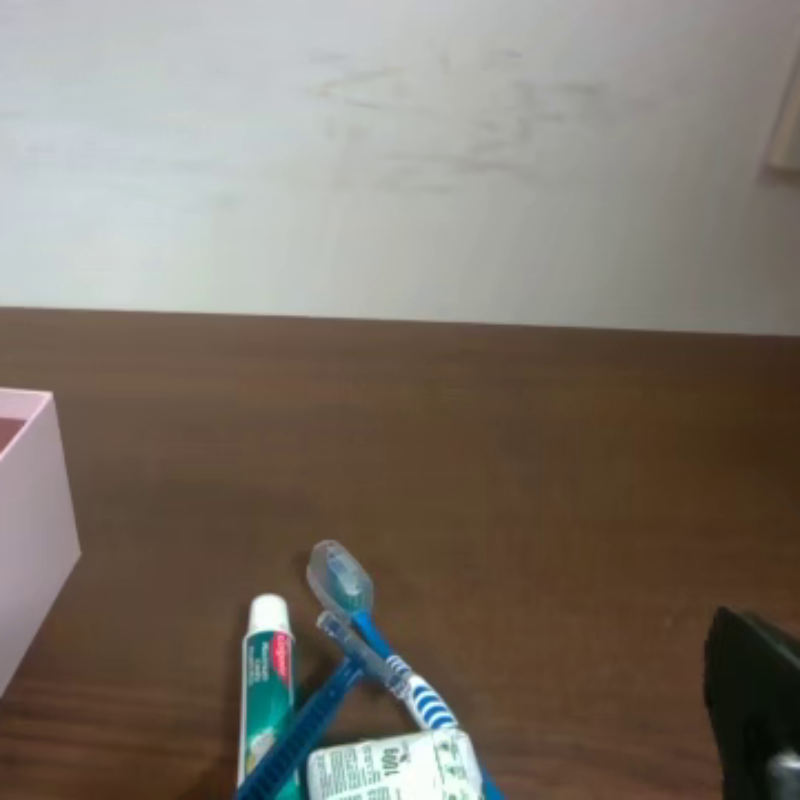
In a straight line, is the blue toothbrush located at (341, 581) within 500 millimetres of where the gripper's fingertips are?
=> Yes
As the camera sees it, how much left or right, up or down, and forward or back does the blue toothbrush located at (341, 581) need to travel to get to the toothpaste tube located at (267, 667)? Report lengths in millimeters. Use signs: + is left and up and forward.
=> [30, -22, -45]
